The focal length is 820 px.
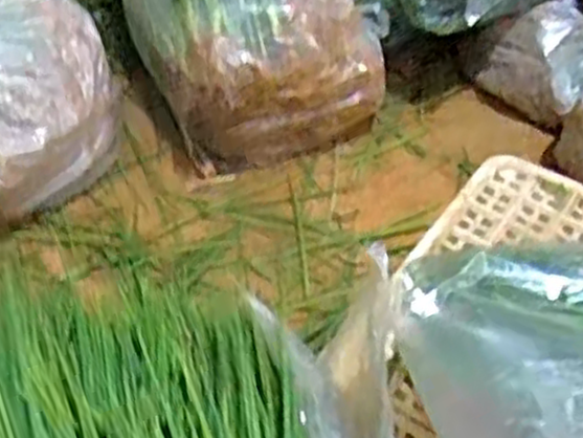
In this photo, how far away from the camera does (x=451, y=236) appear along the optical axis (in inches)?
35.09

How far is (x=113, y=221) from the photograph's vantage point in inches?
42.82

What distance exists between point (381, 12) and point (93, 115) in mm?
467

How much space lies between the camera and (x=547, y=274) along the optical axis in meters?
0.607

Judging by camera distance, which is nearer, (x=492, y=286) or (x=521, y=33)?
(x=492, y=286)

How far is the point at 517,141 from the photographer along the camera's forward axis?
1.301 metres

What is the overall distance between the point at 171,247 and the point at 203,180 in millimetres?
123

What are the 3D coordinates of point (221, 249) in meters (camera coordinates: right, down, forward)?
(-0.091, 0.040, 1.061)

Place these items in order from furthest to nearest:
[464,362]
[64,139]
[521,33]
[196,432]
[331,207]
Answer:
[521,33] > [331,207] > [64,139] > [196,432] > [464,362]

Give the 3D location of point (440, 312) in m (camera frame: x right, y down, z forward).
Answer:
(0.104, 0.066, 0.588)

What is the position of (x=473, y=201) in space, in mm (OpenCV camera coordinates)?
(200, -19, 927)

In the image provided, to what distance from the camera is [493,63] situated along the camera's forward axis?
1.306 m

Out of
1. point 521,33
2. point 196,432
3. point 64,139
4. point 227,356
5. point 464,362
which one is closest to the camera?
point 464,362

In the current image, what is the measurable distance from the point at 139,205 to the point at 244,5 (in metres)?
0.302

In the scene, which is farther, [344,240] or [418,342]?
[344,240]

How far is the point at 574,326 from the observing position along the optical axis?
0.579 m

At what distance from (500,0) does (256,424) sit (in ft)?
2.478

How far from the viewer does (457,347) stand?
0.579m

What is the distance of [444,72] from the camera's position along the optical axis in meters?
1.368

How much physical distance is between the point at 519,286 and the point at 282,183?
1.947 ft

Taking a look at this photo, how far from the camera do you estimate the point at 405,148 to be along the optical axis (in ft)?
4.025

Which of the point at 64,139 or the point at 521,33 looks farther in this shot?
the point at 521,33

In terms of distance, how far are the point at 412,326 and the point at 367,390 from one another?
11.8 centimetres
